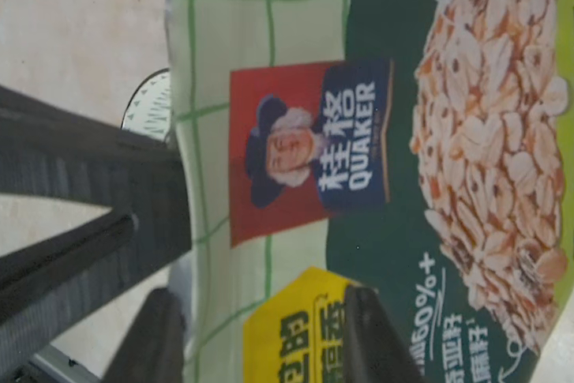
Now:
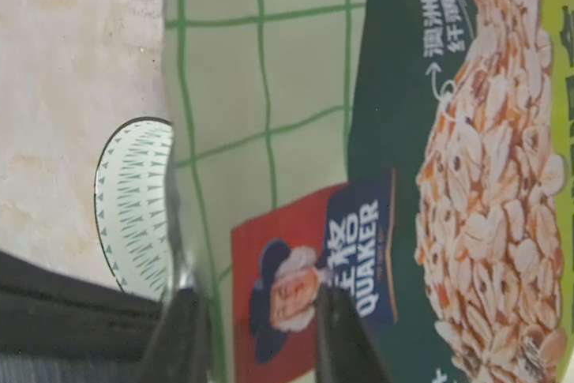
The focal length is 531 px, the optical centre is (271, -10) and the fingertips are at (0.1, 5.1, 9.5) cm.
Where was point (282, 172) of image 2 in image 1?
[281, 38]
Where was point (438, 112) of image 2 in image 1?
[437, 13]
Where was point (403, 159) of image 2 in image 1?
[402, 53]
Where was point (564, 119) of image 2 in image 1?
[570, 46]
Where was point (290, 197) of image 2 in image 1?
[288, 61]
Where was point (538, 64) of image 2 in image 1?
out of view
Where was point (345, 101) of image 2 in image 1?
out of view
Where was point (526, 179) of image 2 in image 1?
[526, 95]
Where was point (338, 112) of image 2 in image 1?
out of view
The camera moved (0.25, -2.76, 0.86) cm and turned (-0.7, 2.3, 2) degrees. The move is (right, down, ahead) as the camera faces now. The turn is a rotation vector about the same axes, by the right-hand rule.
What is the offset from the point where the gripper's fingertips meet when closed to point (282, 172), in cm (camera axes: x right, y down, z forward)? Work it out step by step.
Same point in image 1: (281, 38)
Lens distortion: small
Without the rotation = (281, 38) rotated by (0.7, -2.3, -2) degrees = (261, 31)
Shift in y = 31 - 172 = -141 px
Pixels from centre = 31 - (-10) = 41 px
Depth = (focal length · move down - pixels from centre · move ahead) / shift = (531 · (-2.76) - 41 · 0.86) / (-141) = (-1465.56 - 35.26) / (-141) = -1500.82 / (-141) = 10.6 cm
Right of the camera ≈ 0.2 cm
Down from the camera ≈ 3.4 cm
From the fingertips = (right, down, depth) - fingertips = (0.2, 3.4, 10.6) - (0.1, 5.1, 9.5) = (0.1, -1.7, 1.1) cm
Between the fingers? no
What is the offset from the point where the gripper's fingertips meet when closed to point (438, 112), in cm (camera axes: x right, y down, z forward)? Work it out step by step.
Same point in image 1: (437, 13)
Lens distortion: small
Without the rotation = (437, 13) rotated by (0.7, -2.3, -2) degrees = (414, 1)
Shift in y = 1 - 112 = -111 px
Pixels from centre = 1 - (-10) = 11 px
Depth = (focal length · move down - pixels from centre · move ahead) / shift = (531 · (-2.76) - 11 · 0.86) / (-111) = (-1465.56 - 9.46) / (-111) = -1475.02 / (-111) = 13.3 cm
Right of the camera ≈ 4.2 cm
Down from the camera ≈ 2.8 cm
From the fingertips = (right, down, depth) - fingertips = (4.2, 2.8, 13.3) - (0.1, 5.1, 9.5) = (4.1, -2.3, 3.8) cm
Between the fingers? no
